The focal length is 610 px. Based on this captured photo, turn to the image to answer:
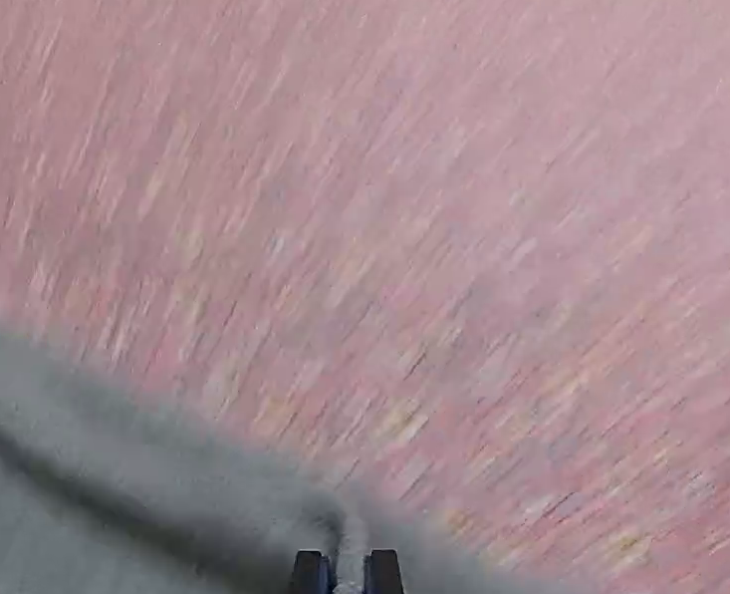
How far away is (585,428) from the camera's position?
168 mm

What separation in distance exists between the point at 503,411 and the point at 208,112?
151 millimetres

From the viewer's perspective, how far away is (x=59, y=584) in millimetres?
107

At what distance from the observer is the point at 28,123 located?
220mm

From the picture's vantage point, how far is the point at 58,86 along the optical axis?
231mm

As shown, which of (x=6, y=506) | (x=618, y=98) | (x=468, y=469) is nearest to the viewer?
(x=6, y=506)

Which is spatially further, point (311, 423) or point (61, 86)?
point (61, 86)

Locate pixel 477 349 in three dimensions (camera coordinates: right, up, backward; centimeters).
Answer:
(3.3, -1.5, -17.8)

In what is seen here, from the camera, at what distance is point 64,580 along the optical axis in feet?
0.354

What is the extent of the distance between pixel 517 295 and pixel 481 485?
6.2 cm

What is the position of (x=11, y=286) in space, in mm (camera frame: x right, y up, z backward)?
(-115, 8, -180)

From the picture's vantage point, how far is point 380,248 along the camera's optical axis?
19.3cm

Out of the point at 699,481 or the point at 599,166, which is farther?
the point at 599,166

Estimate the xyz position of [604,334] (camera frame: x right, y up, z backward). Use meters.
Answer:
(0.075, -0.010, -0.185)

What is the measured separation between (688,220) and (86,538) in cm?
22.6

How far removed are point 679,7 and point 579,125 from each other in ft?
0.550

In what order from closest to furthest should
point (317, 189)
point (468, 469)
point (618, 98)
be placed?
point (468, 469) < point (317, 189) < point (618, 98)

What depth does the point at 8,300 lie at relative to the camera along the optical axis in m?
0.177

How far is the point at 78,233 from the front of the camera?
0.626 ft

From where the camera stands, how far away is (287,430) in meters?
0.161

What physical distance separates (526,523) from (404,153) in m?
0.130

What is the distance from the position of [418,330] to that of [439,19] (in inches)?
6.44

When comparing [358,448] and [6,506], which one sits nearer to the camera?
[6,506]
